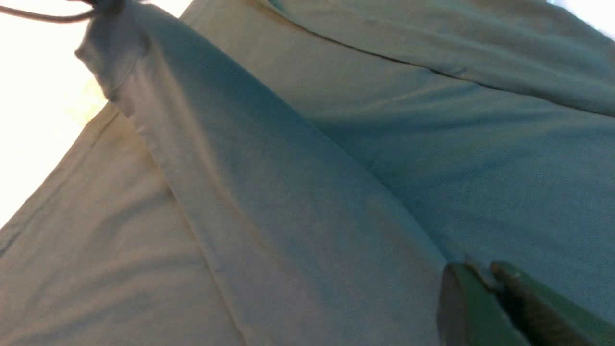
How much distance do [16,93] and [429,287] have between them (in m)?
0.572

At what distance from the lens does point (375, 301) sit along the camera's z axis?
0.355m

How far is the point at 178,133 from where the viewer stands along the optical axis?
0.446 meters

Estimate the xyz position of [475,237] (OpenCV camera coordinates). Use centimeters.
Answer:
(13.4, 4.7, 36.8)

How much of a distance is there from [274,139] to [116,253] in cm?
18.7

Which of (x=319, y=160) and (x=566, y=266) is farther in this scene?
(x=319, y=160)

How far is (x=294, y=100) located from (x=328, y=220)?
0.500 feet

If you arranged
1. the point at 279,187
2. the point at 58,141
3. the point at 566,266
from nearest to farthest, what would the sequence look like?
the point at 566,266, the point at 279,187, the point at 58,141

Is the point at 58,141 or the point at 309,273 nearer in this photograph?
the point at 309,273

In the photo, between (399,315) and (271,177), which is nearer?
(399,315)

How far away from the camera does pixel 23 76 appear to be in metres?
0.591

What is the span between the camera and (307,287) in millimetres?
371

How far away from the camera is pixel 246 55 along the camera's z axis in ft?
1.743

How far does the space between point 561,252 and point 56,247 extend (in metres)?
0.465

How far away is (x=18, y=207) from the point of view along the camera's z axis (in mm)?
476

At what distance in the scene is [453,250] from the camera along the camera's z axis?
36.5 centimetres

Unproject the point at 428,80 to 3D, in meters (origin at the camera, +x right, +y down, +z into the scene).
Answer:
(0.117, -0.105, 0.457)

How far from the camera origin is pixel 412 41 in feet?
1.597

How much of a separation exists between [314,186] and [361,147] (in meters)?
0.062

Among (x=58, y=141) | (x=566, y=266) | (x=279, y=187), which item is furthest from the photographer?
(x=58, y=141)

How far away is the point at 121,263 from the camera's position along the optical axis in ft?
1.366

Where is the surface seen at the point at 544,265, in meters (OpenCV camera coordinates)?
(0.181, 0.067, 0.347)

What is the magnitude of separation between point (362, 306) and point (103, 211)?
284 millimetres
